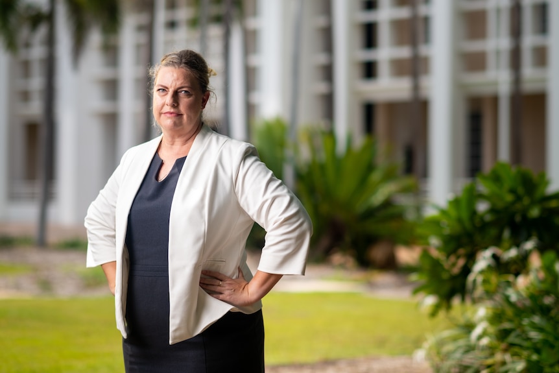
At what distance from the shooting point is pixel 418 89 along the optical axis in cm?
1972

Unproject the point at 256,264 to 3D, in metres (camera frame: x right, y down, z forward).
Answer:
(-0.50, 1.68, 16.08)

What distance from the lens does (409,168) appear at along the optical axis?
25.9 meters

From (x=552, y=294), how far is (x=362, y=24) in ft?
62.2

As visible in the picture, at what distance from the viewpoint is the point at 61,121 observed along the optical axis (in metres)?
28.9

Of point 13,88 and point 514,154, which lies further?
point 13,88

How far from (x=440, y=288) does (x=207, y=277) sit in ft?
11.6

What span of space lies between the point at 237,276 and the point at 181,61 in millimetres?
883

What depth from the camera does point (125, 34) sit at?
2753 cm

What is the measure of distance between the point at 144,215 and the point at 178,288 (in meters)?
0.33

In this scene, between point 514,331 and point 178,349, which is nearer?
point 178,349

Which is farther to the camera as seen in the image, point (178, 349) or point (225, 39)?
point (225, 39)

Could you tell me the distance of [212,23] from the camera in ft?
81.4

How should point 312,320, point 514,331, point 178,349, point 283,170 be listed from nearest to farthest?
point 178,349 → point 514,331 → point 312,320 → point 283,170

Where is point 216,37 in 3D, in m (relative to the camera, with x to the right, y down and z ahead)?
(-2.15, -5.13, 25.67)

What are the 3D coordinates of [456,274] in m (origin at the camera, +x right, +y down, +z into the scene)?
(1.44, 0.72, 6.06)

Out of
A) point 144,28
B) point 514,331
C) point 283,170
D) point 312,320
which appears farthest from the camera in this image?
point 144,28

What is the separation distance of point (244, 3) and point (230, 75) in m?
2.63

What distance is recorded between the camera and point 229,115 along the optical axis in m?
22.2

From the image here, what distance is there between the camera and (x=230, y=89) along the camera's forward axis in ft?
80.2

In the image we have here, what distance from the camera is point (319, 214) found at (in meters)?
16.7

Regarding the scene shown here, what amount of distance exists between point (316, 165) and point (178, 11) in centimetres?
1284

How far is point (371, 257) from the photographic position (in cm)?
1622
